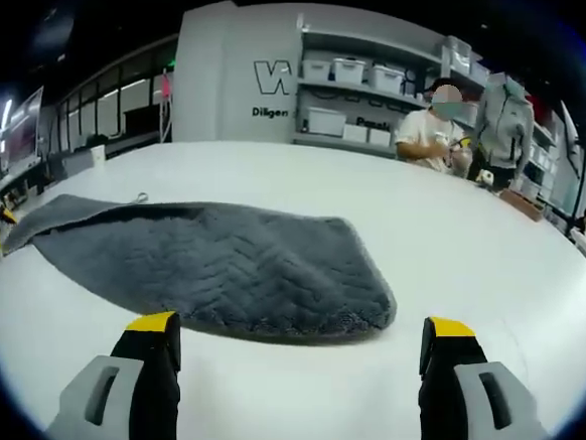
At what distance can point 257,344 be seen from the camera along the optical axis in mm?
128

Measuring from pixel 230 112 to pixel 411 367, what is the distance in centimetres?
283.9

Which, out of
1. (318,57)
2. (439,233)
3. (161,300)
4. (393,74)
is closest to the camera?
(161,300)

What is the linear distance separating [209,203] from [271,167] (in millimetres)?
314

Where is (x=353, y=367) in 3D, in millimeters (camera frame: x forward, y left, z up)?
(114, -41, -99)

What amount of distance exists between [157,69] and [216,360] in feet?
13.848

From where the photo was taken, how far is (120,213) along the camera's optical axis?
0.232 m

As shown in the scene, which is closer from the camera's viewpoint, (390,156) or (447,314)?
(447,314)

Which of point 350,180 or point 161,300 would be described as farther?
point 350,180

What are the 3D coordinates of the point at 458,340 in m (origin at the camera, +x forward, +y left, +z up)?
(0.061, -0.073, -0.053)

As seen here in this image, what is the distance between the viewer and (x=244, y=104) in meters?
2.336

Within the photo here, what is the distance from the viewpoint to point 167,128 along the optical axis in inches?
88.54

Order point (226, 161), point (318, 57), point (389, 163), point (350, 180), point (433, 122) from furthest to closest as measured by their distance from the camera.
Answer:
point (318, 57)
point (433, 122)
point (389, 163)
point (226, 161)
point (350, 180)

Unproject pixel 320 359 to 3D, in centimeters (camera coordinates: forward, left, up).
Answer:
(12.0, -1.8, -9.4)

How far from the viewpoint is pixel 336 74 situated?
5.226ft

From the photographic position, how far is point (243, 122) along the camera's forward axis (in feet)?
8.031

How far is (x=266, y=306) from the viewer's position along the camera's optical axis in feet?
0.445

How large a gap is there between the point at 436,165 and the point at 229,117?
2.381 metres

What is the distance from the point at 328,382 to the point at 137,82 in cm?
459.1

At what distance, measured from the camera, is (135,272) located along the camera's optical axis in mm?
161

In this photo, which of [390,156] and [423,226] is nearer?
[423,226]

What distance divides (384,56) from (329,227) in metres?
2.622

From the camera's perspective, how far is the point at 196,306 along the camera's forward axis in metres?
0.137
